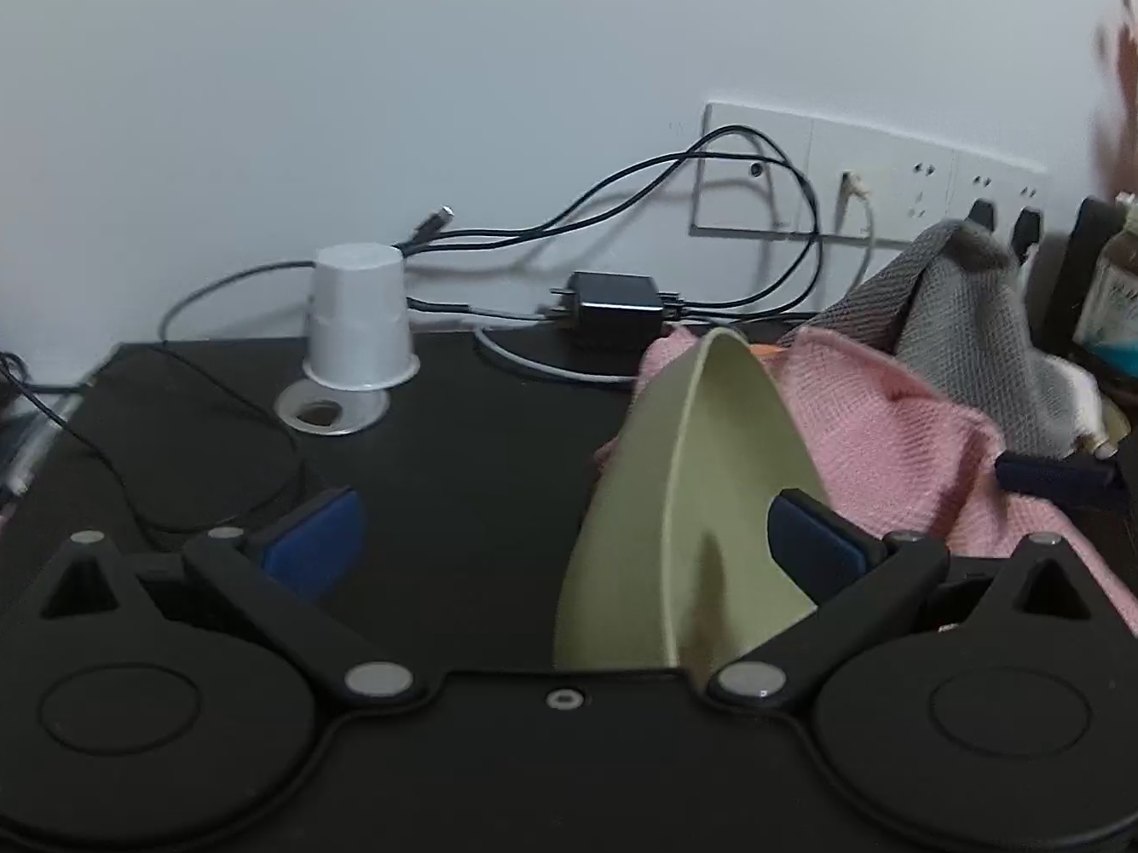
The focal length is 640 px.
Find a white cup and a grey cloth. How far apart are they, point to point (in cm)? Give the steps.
White cup: at (357, 324), depth ≈ 33.1 cm
Grey cloth: at (944, 305), depth ≈ 31.7 cm
Gap in the image plane ≈ 33.0 cm
Depth gap = 33.1 − 31.7 = 1.4 cm
Distance = √(gap in the image plane² + depth gap²) = √(33.0² + 1.4²) = 33.0 cm
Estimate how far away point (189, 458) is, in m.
0.27
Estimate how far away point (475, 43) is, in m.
0.37
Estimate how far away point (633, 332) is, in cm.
40.9
